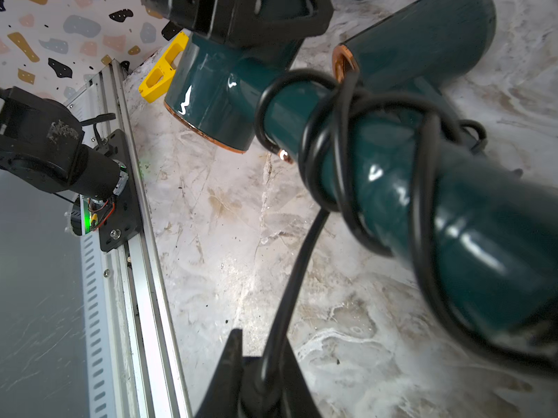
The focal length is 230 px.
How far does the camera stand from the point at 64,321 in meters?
0.302

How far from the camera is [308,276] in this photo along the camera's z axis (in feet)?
0.765

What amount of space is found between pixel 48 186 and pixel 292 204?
0.298 metres

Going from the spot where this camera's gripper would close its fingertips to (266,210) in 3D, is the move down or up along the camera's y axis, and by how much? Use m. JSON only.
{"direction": "up", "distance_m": 0.048}

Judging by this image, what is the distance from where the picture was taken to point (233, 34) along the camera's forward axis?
0.109 metres

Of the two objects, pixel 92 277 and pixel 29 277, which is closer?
pixel 92 277

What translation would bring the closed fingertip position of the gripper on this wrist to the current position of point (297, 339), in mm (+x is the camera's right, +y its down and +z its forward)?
(24, 62, 124)

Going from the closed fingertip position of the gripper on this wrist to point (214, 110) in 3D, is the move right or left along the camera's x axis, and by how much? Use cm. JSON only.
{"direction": "left", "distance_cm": 3.2}

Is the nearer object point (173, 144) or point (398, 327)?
point (398, 327)

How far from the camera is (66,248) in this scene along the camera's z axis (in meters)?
0.345

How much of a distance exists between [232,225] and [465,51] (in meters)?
0.255

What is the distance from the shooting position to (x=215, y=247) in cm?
27.2

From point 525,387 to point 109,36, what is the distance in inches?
29.05

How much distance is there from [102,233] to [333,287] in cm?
32.6

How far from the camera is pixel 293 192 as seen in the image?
26.5cm

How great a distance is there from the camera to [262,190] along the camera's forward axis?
0.910ft

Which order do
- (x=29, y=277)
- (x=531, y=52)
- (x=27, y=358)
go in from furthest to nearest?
(x=29, y=277)
(x=27, y=358)
(x=531, y=52)

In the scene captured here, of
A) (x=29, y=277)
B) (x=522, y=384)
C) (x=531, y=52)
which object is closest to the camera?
(x=522, y=384)

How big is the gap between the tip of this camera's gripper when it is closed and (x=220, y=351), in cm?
17.1

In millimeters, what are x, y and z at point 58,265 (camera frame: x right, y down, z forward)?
(-348, 83, 339)

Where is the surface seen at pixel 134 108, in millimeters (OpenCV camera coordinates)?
(-266, -174, 408)

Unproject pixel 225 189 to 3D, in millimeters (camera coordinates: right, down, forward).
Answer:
(-70, -23, 293)

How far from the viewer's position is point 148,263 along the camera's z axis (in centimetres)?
29.5

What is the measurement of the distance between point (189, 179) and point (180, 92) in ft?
0.613

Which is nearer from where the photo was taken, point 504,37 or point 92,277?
point 504,37

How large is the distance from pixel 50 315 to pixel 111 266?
122mm

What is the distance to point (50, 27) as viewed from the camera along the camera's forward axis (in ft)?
1.322
